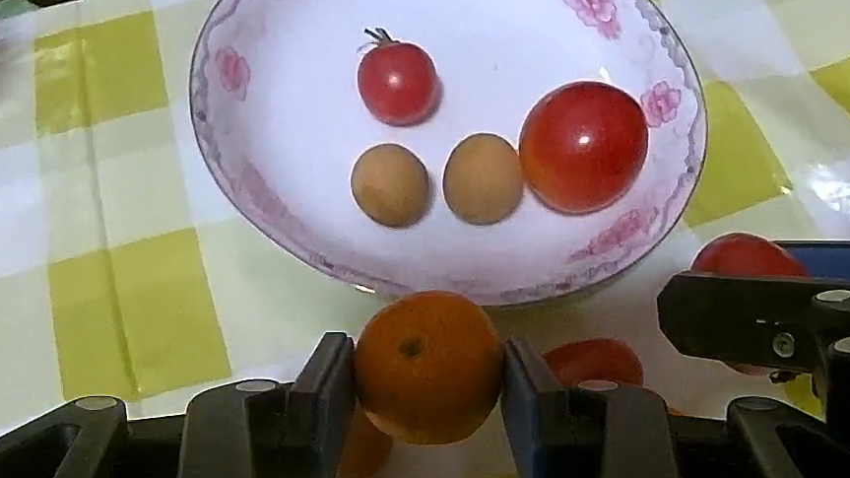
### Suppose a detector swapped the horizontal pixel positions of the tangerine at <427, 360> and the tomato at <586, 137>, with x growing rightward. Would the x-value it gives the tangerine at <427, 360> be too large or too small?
too large

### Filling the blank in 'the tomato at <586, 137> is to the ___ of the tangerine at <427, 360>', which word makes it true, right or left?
right

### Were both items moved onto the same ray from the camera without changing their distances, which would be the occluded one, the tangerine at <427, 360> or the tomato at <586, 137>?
the tomato

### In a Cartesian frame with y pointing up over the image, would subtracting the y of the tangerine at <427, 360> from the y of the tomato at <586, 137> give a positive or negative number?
positive

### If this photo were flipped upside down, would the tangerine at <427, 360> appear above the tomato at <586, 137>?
yes

